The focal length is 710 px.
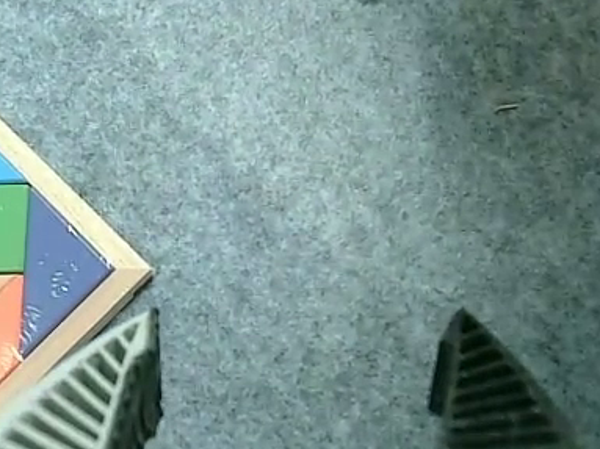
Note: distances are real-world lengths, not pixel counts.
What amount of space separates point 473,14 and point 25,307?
9.03 inches

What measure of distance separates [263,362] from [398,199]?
0.088 m

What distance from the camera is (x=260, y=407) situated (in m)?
0.286

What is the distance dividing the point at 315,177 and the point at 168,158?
0.065 metres

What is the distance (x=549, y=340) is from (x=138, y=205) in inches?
6.94

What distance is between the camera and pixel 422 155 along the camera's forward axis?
0.308 meters

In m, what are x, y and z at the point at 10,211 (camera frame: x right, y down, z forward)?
(-0.125, -0.005, 0.296)

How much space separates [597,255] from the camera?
0.301 metres

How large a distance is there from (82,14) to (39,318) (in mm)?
140

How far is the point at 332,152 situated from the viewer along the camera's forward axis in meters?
0.309

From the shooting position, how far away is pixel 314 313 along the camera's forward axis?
0.969 feet

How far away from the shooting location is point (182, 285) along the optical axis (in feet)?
0.974

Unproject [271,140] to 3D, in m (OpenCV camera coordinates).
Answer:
(-0.012, -0.037, 0.312)

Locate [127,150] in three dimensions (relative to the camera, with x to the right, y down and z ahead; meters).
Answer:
(-0.076, -0.033, 0.309)

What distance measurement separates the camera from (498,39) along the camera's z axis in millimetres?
318

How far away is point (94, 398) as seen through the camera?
10.1 cm

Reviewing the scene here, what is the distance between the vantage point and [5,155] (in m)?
0.301

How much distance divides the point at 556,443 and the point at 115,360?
64mm
